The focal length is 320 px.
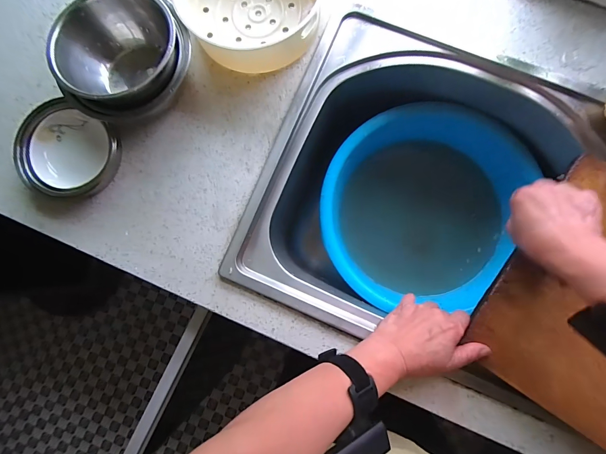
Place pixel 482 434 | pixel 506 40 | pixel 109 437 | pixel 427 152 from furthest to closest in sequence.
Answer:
pixel 109 437 → pixel 427 152 → pixel 506 40 → pixel 482 434

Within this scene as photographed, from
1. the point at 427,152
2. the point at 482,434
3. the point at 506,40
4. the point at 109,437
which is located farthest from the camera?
the point at 109,437

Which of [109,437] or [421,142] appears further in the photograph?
[109,437]

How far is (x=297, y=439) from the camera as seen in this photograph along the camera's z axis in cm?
26.5

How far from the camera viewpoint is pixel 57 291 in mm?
1259

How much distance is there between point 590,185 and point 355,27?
0.367 m

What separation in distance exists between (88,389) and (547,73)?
1564mm

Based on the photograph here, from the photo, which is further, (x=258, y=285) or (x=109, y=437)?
(x=109, y=437)

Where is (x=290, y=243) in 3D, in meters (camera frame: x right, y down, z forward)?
(-0.023, 0.030, 0.587)

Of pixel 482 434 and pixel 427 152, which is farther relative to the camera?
pixel 427 152

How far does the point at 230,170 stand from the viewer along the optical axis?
17.75 inches

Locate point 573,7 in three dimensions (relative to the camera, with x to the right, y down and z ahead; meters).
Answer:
(0.363, -0.295, 0.429)

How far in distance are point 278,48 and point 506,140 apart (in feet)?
1.203

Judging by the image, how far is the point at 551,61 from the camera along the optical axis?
0.427 m

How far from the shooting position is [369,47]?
44.8 centimetres

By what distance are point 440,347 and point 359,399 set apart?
0.117 m

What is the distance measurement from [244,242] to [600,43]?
54.4 centimetres

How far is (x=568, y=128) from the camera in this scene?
0.424 m

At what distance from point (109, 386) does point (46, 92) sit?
1.081 metres

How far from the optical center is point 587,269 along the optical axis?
0.287 m

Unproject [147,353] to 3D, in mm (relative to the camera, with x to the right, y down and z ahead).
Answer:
(-572, 468, 1201)

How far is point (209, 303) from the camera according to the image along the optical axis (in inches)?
17.15

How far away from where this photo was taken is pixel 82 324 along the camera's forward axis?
47.08 inches
